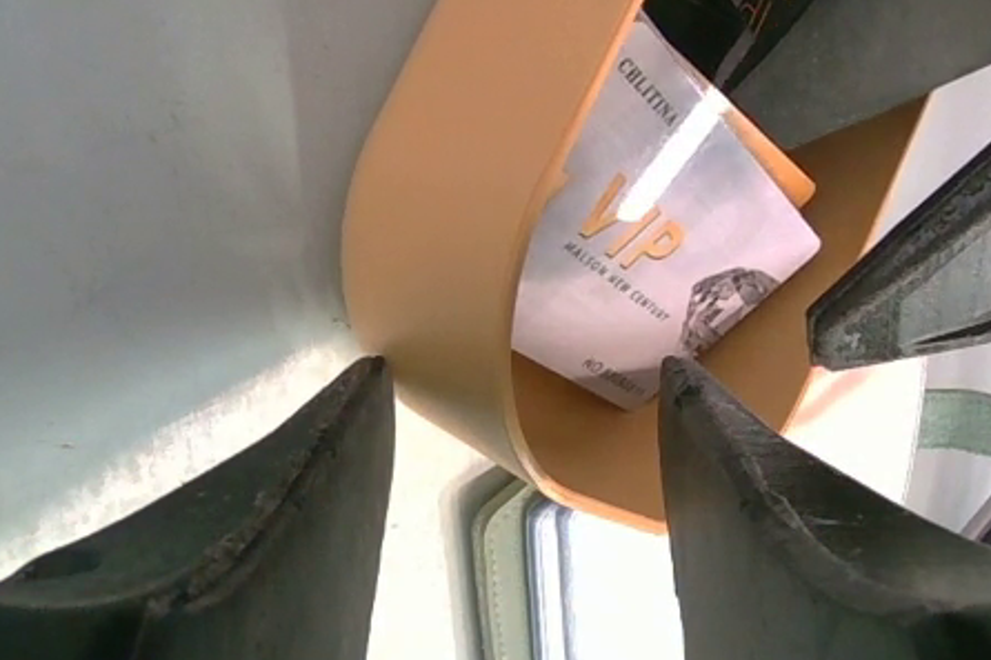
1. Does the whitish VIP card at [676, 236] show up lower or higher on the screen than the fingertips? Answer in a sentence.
In the image, the whitish VIP card at [676, 236] appears higher than the fingertips.
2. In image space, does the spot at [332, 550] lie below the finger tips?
Yes.
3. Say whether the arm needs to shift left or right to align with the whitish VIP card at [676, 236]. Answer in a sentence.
Aligning the TCP with the whitish VIP card at [676, 236] requires a shift to the right.
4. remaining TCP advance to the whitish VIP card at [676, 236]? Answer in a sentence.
In the gripper's forward direction, the gap from the tips to the whitish VIP card at [676, 236] measures 3.1 cm.
